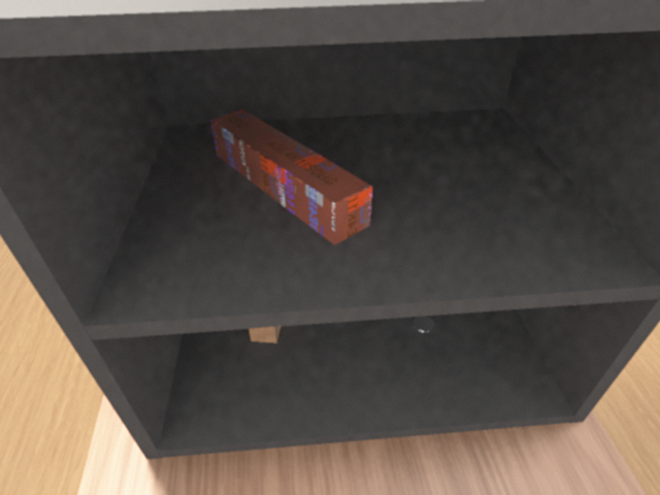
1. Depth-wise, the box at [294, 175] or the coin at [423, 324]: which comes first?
Of the box at [294, 175] and the coin at [423, 324], the one in front from the camera's view is the box.
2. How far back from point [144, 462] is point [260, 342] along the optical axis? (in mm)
The depth gap between point [144, 462] and the farther point [260, 342] is 87 mm.
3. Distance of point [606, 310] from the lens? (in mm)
In camera coordinates, point [606, 310] has a depth of 379 mm.
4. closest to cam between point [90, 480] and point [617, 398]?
Weighing point [90, 480] against point [617, 398] for camera distance, the nearer is point [90, 480].
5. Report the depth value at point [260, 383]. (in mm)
In camera coordinates, point [260, 383] has a depth of 464 mm.
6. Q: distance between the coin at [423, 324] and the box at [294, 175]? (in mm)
Between the coin at [423, 324] and the box at [294, 175], the distance is 265 mm.
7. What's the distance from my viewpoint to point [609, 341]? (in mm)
In this image, the depth of point [609, 341] is roughly 378 mm.
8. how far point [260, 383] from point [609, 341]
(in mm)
The actual distance between point [260, 383] and point [609, 341] is close to 332 mm.
